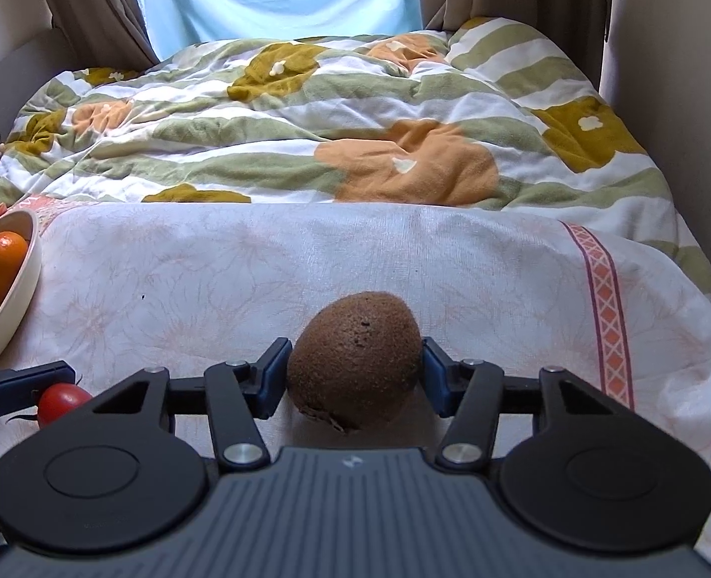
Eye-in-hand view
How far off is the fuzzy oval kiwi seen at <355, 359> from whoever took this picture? Roughly 114 millimetres.
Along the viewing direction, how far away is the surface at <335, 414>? Roughly 114 millimetres.
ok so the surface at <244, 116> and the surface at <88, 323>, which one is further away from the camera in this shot The surface at <244, 116>.
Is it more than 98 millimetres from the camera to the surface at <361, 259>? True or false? True.
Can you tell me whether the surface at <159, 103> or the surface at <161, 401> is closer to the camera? The surface at <161, 401>.
